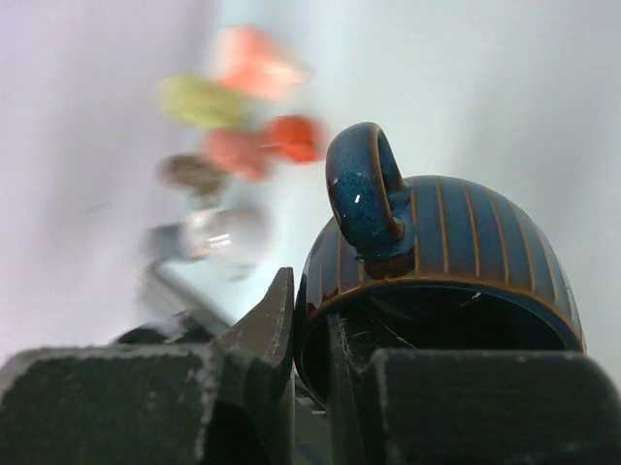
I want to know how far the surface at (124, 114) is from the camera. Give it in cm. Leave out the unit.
71.2
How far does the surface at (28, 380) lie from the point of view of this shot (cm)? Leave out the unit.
3.3
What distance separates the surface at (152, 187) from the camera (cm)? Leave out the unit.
78.9
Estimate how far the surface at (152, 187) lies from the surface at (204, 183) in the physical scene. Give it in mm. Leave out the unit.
236
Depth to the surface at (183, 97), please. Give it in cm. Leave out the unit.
54.9
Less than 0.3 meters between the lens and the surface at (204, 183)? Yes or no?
no
